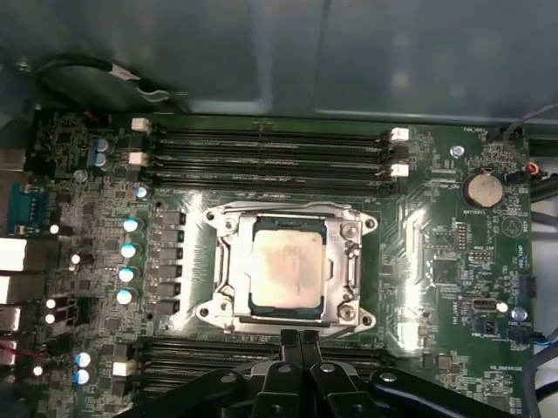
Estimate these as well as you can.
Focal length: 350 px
What depth does the camera see the spot at 500,380 at (centimetres)? Answer in JSON. Answer: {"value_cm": 19.4}
What depth does the camera see the cpu cover near 357,252 at (centimetres)? Answer in JSON. Answer: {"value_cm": 19.7}
What depth does the camera see the spot at 199,361 at (centimetres)? Answer in JSON. Answer: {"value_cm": 19.6}
What depth does the camera see the spot at 401,340 at (centimetres)? Answer in JSON. Answer: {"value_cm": 19.7}
What depth does the camera see the spot at 256,385 at (centimetres)? Answer in JSON. Answer: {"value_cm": 11.0}
What depth does the camera see the spot at 123,261 at (centimetres)? Answer in JSON. Answer: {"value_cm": 20.4}
How far into the scene is the spot at 186,231, counting from the camera (centimetres)? Answer in JSON. Answer: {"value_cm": 20.5}
